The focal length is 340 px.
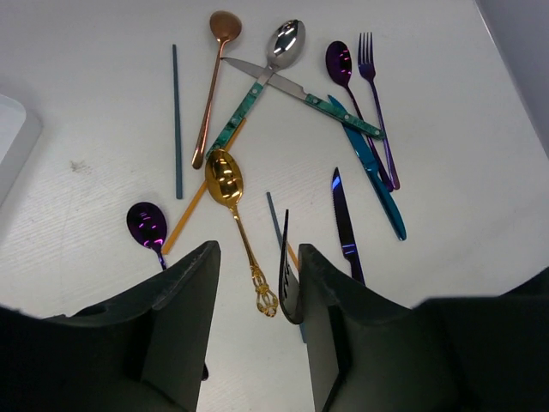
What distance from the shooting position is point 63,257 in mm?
352

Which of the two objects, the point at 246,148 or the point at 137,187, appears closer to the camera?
the point at 137,187

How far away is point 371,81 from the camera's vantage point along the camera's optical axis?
0.455 m

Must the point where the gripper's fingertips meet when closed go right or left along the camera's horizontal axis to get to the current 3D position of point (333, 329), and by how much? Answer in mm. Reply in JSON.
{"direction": "right", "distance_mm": 18}

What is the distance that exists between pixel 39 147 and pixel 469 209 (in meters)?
0.548

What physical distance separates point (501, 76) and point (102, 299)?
63.2cm

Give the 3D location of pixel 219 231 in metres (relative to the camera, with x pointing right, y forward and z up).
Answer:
(-0.060, 0.391, -0.023)

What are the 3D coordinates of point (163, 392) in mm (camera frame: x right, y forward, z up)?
(-24, 75, -41)

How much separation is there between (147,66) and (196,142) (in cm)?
10.6

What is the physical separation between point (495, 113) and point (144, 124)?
0.500 m

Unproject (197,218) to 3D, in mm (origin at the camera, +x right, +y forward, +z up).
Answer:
(-85, 387, -8)

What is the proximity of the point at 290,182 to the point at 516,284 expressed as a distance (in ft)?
1.197

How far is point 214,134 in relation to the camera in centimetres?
40.1

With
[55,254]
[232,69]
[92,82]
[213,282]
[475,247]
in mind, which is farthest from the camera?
[475,247]

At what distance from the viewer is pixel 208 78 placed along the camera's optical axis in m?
0.406

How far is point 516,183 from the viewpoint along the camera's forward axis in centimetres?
49.6

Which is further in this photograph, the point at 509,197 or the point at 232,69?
the point at 509,197

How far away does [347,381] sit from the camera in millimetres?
64

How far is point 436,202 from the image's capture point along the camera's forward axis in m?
0.461

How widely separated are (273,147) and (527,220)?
0.398 meters

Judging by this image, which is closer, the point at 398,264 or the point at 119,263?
the point at 119,263

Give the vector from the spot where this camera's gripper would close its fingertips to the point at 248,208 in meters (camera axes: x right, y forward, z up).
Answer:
(-0.022, 0.252, 0.021)

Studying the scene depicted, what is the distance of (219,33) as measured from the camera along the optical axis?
1.318 feet

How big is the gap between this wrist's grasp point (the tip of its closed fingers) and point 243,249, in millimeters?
249

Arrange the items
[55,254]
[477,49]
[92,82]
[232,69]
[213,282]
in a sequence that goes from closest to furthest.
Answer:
[213,282], [55,254], [92,82], [232,69], [477,49]

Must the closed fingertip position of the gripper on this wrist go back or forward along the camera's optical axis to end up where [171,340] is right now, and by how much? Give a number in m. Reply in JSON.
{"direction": "back", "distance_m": 0.069}

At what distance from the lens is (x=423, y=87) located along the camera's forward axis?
474 mm
